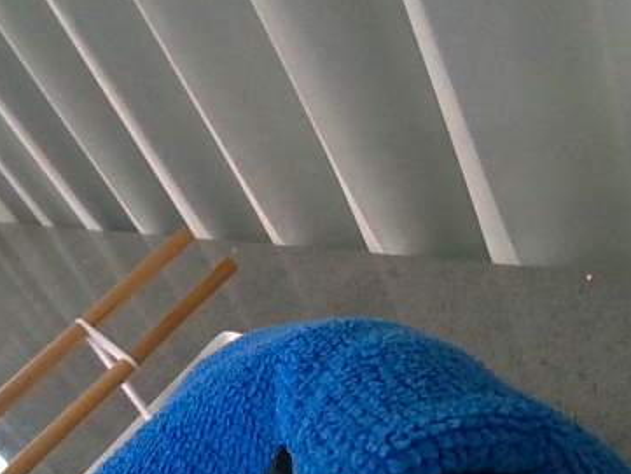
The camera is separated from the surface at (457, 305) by 23 inches.
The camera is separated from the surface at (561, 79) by 20 inches.
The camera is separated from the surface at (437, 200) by 26 inches.
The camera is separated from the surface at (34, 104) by 39 inches.
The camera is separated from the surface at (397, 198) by 26 inches.
